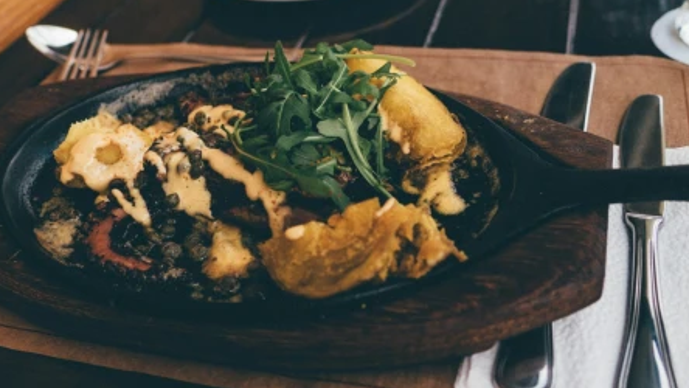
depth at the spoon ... 0.66 m
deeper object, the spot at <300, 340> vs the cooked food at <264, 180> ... the cooked food at <264, 180>
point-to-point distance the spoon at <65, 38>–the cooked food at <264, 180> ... 0.29 m
